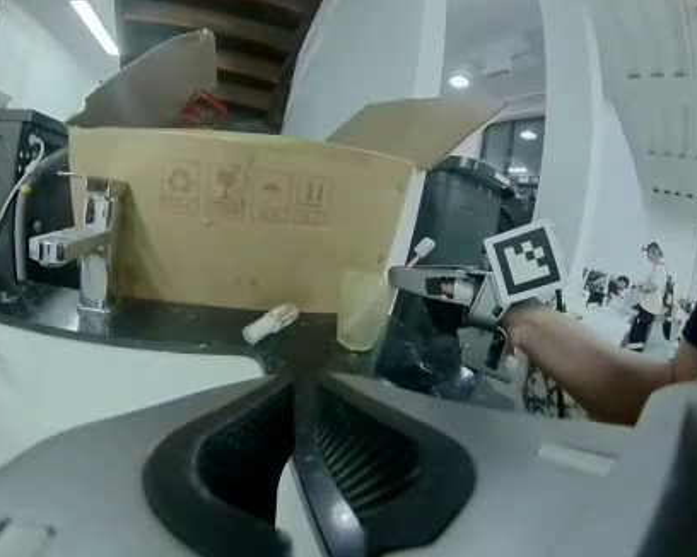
Distance between the point at 304,361 and the cup @ 361,306 please
Reply in plain English.
Answer: They're about 10.3 cm apart.
